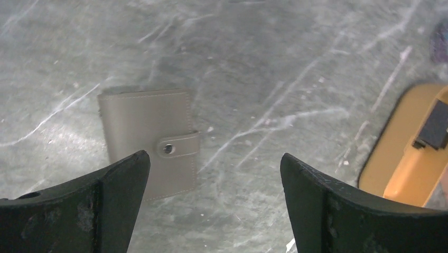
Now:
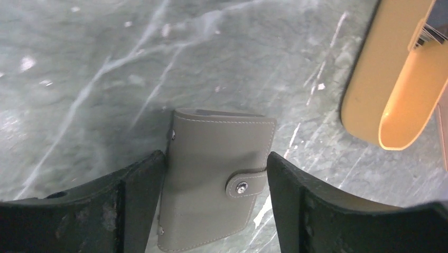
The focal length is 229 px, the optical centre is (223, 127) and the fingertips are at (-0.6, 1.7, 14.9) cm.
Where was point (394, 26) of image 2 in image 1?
[397, 135]
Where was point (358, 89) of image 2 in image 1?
[372, 169]
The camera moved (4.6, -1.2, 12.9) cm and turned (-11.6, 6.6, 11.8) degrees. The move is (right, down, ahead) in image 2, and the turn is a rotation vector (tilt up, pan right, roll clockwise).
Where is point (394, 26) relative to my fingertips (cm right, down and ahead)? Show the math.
Match in image 1: (397, 135)
Lens distortion: small
Corrected for the turn = (397, 135) rotated by (11.6, -6.6, -11.8) degrees = (356, 58)
Disparity in x = 356 - 394 = -38 px
Pixels from centre = 356 - 223 = 133 px
Depth = (focal length * move right - pixels from centre * move ahead) / disparity = (229 * 4.6 - 133 * 12.9) / (-38) = (1053.4 - 1715.7) / (-38) = -662.3 / (-38) = 17.4 cm
Right of the camera: about 13.2 cm
Down from the camera: about -7.9 cm
Offset = (right, down, depth) - fingertips = (13.2, -7.9, 17.4) - (-0.6, 1.7, 14.9) = (13.8, -9.6, 2.5) cm
Between the fingers? no
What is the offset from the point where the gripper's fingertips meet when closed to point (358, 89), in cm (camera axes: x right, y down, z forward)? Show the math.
Match in image 1: (372, 169)
Lens distortion: small, but there's too little parallax to triangulate reliably
Depth by eye: about 20.6 cm
Right of the camera: about 12.4 cm
Down from the camera: about -3.5 cm
Offset = (right, down, depth) - fingertips = (12.4, -3.5, 20.6) - (-0.6, 1.7, 14.9) = (13.0, -5.2, 5.7) cm
Between the fingers? no
